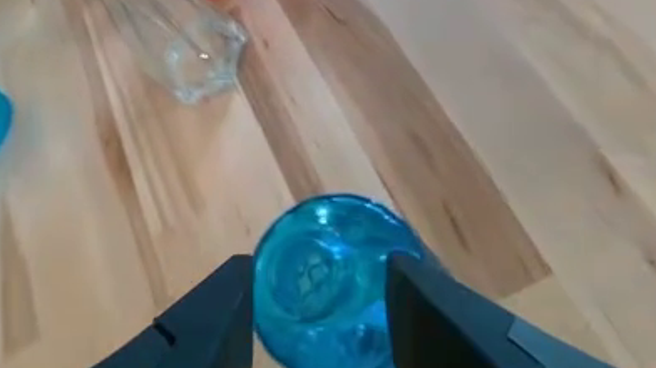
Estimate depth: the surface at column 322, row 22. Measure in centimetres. Approx. 31.8 cm
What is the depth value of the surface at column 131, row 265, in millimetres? Approx. 311 mm
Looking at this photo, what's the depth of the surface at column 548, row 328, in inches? Approx. 9.1 in
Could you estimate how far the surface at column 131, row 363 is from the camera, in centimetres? Approx. 6.0 cm
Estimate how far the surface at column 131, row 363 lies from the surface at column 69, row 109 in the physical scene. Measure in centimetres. Approx. 35.7 cm
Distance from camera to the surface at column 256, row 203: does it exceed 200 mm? Yes
